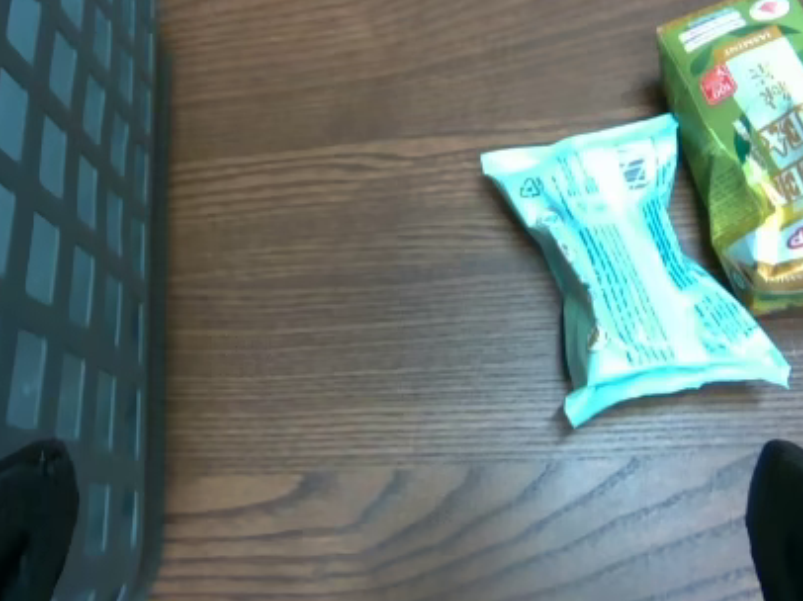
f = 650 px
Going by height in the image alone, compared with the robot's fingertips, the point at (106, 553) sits lower.
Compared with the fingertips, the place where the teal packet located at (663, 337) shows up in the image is higher.
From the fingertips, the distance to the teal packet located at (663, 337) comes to 17.3 cm.
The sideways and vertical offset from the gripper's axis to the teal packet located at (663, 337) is 9.8 cm right and 6.2 cm down.
